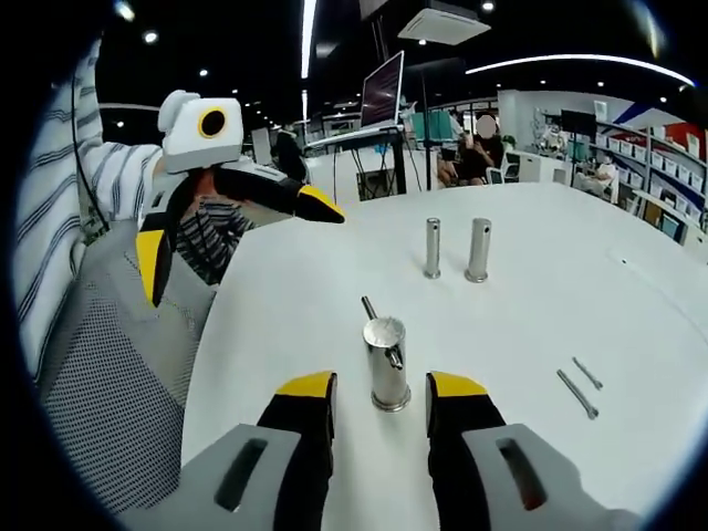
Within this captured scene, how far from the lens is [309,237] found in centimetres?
38.8

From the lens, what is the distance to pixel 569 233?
0.307 m

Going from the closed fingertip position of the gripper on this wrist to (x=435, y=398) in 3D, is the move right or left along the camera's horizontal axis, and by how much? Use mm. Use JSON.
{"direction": "right", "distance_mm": 22}

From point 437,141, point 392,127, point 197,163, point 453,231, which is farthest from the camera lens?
point 437,141

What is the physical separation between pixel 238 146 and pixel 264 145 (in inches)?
210.80

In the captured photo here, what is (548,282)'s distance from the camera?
0.687 ft

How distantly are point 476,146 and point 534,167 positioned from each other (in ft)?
4.024

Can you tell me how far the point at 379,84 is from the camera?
1.913 feet

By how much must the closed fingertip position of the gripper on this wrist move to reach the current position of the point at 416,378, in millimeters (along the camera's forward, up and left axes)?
(21, -12, -28)

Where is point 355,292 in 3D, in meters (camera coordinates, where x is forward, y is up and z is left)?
(0.241, -0.022, 0.014)

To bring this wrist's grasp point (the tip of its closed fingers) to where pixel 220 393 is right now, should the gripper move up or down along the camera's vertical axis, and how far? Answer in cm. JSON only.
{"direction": "down", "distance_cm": 3.6}

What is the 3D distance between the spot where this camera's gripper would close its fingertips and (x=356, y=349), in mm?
52

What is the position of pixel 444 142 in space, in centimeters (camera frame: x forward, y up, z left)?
(153.8, 98.5, -57.1)

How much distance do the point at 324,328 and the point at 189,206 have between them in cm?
16.6

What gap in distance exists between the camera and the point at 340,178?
1.831 metres

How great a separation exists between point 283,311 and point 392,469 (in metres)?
0.178

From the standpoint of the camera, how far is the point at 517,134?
4.035 metres

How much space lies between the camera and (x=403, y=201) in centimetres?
50.6

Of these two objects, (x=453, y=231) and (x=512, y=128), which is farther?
(x=512, y=128)

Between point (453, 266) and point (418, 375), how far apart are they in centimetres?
15.2

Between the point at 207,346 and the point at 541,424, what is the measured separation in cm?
28.6

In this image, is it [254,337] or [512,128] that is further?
[512,128]

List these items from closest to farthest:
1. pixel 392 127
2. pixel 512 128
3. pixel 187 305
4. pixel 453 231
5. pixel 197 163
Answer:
pixel 197 163
pixel 187 305
pixel 453 231
pixel 392 127
pixel 512 128

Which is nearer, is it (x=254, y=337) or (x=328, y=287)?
(x=254, y=337)

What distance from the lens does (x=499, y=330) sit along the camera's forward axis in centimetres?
17.0

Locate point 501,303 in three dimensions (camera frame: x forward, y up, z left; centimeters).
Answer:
(19.6, -3.1, -12.5)

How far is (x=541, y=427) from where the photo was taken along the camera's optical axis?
0.090m
